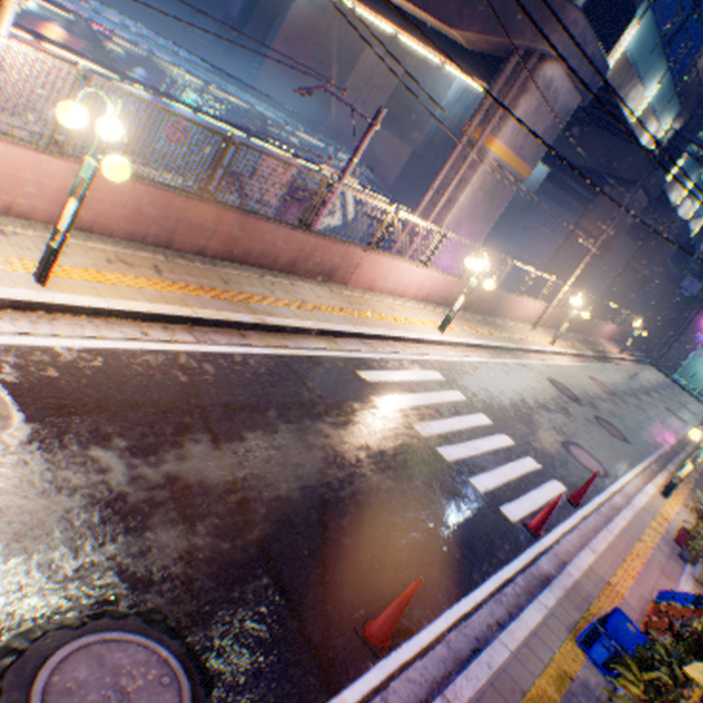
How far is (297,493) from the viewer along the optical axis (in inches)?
298

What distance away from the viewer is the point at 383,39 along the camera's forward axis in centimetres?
3303

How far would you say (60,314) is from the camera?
323 inches

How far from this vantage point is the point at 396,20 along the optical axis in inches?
869

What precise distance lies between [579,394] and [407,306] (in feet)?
26.7

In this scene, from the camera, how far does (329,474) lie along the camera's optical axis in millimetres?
8271

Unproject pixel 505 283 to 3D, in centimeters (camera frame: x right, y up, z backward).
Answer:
(1458, 631, -5570)

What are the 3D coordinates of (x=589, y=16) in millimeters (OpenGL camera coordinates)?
(7025, 9822, -17315)

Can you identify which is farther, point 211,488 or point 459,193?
point 459,193

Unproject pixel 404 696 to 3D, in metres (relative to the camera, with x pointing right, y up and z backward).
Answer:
(0.52, -3.26, -5.66)

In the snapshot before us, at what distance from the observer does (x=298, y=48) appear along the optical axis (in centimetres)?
3647

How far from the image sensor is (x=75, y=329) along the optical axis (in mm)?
8159

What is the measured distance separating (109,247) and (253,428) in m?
3.99

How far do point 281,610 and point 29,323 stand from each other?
177 inches

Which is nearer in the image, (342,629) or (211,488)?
(342,629)

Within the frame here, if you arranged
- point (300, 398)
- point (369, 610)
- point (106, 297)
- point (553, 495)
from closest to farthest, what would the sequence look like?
point (369, 610) < point (106, 297) < point (300, 398) < point (553, 495)

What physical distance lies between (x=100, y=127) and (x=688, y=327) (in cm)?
4525

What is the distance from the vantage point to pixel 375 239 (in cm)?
1476

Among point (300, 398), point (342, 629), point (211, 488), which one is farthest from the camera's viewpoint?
point (300, 398)

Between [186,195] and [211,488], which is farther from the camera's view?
[186,195]

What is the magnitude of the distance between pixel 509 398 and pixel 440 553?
27.6ft

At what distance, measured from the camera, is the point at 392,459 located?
9.54 m

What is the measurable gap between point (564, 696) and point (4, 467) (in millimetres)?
6067
